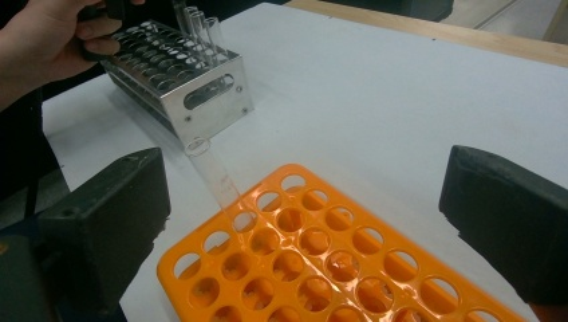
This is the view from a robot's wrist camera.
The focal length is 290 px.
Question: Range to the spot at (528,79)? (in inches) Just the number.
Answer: 13.0

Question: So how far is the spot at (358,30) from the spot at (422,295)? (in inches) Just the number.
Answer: 17.6

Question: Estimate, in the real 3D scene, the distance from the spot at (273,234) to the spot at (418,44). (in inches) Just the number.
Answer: 14.8

